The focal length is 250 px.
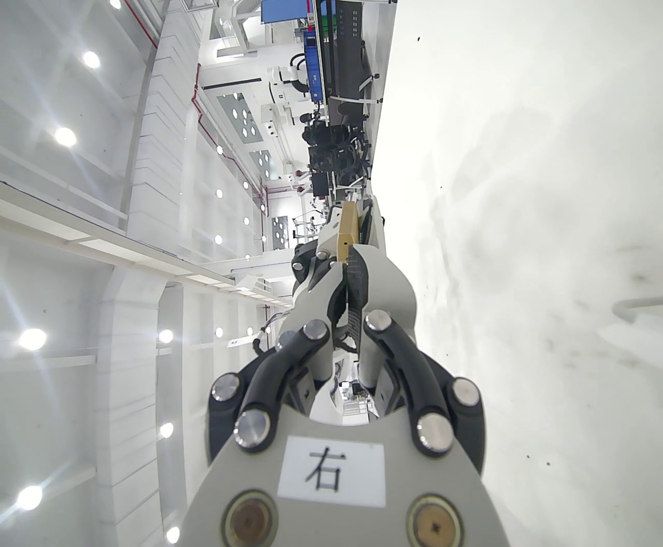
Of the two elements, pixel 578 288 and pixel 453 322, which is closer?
pixel 578 288

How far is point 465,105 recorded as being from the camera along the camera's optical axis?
0.656 feet

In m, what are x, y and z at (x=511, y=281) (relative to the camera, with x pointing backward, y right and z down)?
(-0.183, 0.135, 0.014)

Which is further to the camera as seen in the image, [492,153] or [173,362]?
[173,362]

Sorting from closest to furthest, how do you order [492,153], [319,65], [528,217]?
[528,217], [492,153], [319,65]

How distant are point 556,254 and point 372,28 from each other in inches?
154.86

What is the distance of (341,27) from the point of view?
2.230m

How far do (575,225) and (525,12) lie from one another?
122mm

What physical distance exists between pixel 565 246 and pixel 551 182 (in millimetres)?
37

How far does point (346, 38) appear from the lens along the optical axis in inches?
91.92

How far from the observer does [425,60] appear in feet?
0.828

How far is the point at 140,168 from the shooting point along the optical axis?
3.885 m

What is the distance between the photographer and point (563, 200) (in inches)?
5.04

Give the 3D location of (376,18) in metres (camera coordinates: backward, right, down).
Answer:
(-2.633, 0.488, -2.762)

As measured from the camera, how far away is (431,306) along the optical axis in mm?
366

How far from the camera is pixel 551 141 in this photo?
0.422ft

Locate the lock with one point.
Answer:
[346,227]

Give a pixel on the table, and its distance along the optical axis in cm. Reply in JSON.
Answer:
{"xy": [518, 207], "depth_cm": 16.4}

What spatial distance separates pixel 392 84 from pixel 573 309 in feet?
1.246
